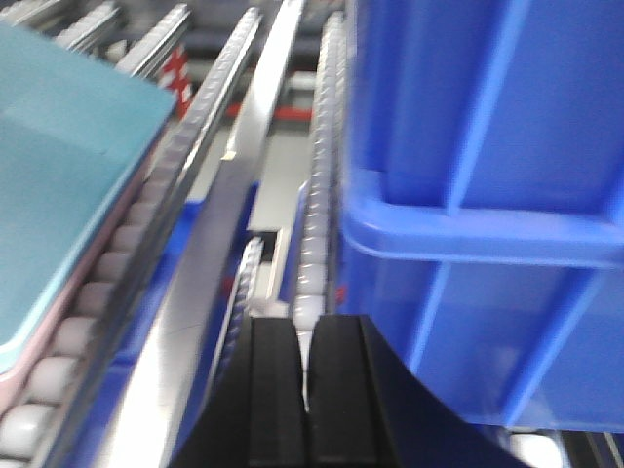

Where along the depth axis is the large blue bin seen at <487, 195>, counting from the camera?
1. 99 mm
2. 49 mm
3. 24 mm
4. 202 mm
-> 4
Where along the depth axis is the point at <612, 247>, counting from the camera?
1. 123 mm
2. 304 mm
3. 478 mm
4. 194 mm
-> 4
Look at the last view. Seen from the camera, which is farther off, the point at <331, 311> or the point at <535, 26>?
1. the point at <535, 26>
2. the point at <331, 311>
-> 2
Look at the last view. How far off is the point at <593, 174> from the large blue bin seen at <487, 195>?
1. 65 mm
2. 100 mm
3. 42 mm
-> 3
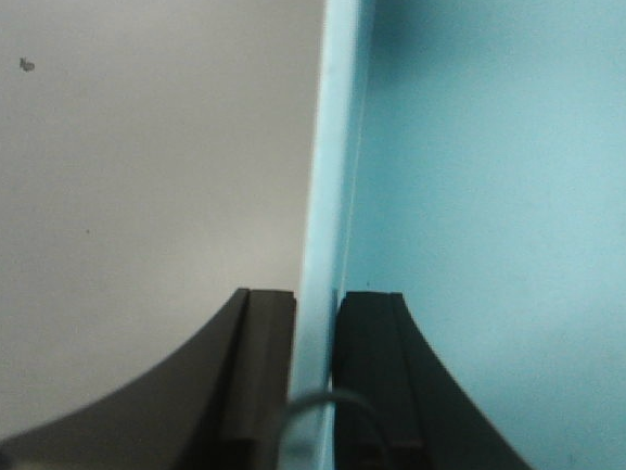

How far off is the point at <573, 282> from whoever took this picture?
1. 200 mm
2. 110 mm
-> 1
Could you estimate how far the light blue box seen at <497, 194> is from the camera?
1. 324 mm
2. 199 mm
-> 2
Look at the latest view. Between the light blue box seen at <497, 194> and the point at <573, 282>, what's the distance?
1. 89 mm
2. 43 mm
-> 2
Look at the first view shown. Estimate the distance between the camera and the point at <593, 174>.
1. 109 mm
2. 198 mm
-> 2
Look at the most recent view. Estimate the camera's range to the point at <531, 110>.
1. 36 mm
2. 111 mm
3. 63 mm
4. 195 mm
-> 4
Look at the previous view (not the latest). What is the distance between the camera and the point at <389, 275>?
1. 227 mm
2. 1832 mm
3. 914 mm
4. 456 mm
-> 1
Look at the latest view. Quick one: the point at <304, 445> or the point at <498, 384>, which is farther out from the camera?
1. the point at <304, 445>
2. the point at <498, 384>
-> 2
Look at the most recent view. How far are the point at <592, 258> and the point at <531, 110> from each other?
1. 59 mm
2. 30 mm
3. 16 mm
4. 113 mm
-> 1
